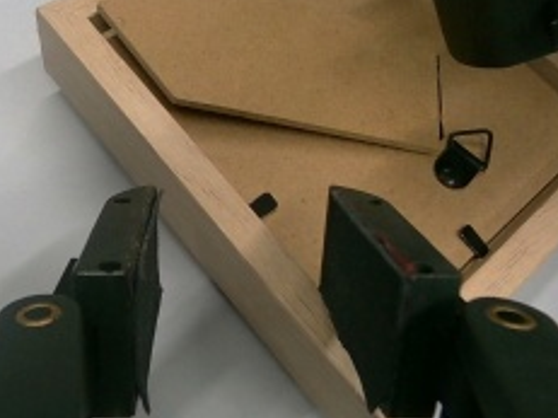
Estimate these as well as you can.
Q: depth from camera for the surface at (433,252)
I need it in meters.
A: About 0.071 m
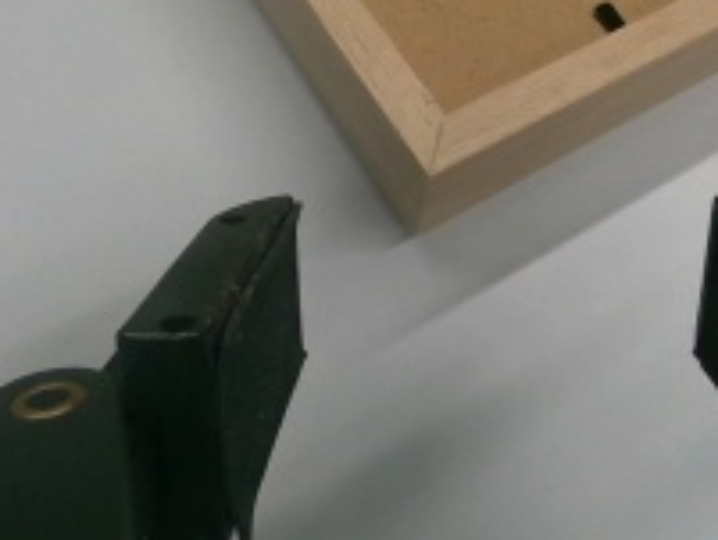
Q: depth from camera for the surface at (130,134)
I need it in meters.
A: About 0.157 m
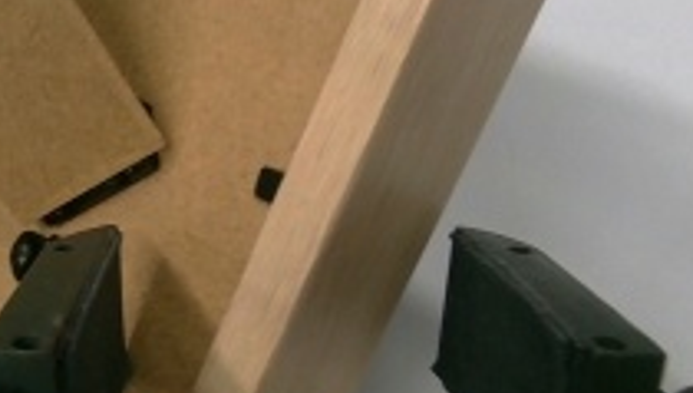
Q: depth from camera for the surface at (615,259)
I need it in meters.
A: About 0.159 m
